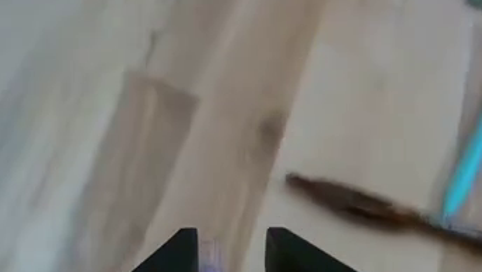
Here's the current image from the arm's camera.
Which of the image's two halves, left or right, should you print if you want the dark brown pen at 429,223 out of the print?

Left.

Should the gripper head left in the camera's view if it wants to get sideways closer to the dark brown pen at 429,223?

No.

